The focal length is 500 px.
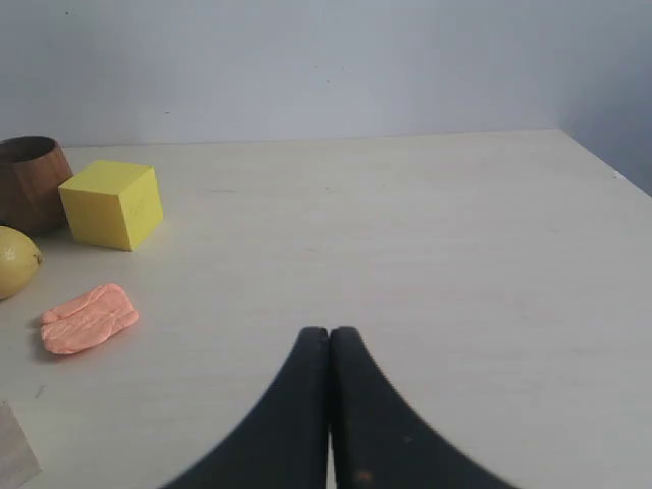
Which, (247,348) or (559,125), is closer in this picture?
(247,348)

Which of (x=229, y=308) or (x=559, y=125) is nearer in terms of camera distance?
(x=229, y=308)

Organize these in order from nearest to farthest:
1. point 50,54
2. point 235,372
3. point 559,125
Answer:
1. point 235,372
2. point 50,54
3. point 559,125

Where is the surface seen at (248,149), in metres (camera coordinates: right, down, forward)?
(-0.098, -0.096, 0.646)

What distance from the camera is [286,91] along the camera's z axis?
65.0cm

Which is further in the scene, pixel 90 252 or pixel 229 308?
pixel 90 252

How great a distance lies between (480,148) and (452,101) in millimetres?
76

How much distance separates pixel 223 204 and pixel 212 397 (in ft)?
0.799

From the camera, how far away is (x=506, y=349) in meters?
0.357

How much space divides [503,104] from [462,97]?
0.061 meters

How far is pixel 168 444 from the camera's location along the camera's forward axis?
0.294 metres

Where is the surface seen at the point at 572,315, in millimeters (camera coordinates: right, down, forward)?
(189, 70, 388)

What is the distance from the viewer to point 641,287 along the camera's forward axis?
41.8 centimetres

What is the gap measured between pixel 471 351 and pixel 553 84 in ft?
1.525

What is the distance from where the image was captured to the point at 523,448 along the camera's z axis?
291 millimetres

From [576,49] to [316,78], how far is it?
334 mm

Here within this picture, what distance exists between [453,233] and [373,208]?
0.284 ft

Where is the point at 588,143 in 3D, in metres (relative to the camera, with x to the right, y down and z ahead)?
(0.378, -0.116, 0.726)

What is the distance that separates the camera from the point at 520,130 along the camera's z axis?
0.696 m

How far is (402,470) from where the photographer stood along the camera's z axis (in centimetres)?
6.4

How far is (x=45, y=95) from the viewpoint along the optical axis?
630 millimetres

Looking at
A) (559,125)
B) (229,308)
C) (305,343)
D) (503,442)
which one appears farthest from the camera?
(559,125)

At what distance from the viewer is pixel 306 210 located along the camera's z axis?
0.516 meters
